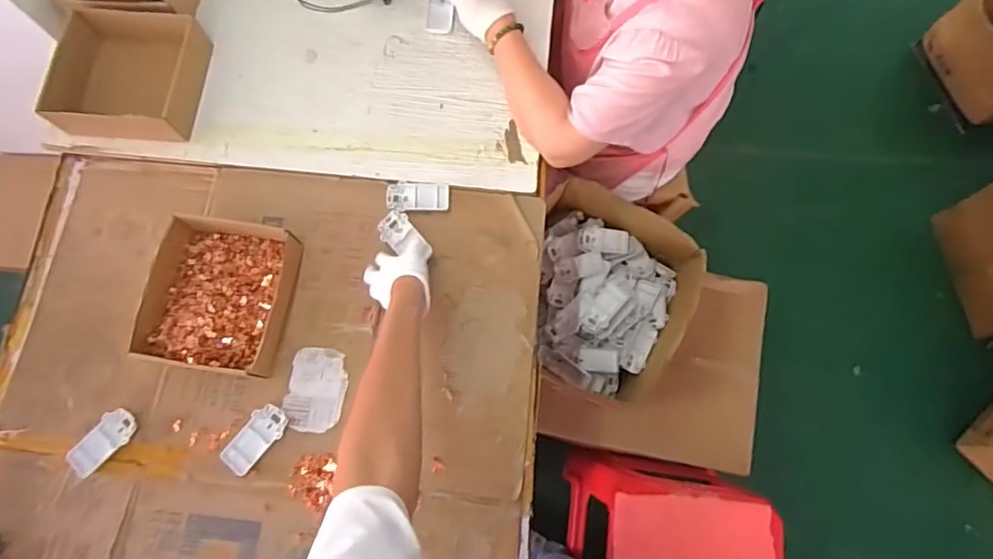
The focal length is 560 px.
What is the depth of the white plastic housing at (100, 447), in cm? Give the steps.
Endpoints: (131, 413), (73, 471)
Actual span ≈ 11.5 cm
Span in pixels = √((131 − 73)² + (471 − 413)²) = 82 px
Depth = focal length × actual span ÷ span in pixels = 560 × 11.5 ÷ 82 = 78.5 cm
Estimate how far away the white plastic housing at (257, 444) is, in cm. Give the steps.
Endpoints: (281, 409), (227, 467)
Actual span ≈ 11.0 cm
Span in pixels = √((281 − 227)² + (467 − 409)²) = 79 px
Depth = focal length × actual span ÷ span in pixels = 560 × 11.0 ÷ 79 = 78.0 cm
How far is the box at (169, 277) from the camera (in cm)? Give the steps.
Endpoints: (233, 220), (201, 369)
Actual span ≈ 22.5 cm
Span in pixels = √((233 − 201)² + (369 − 220)²) = 152 px
Depth = focal length × actual span ÷ span in pixels = 560 × 22.5 ÷ 152 = 82.9 cm
